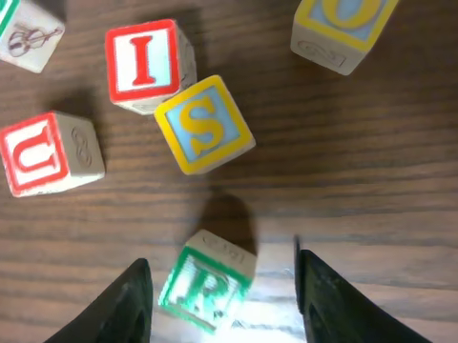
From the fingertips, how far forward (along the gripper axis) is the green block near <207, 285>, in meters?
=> 0.018 meters
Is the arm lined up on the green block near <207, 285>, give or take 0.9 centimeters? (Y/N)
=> N
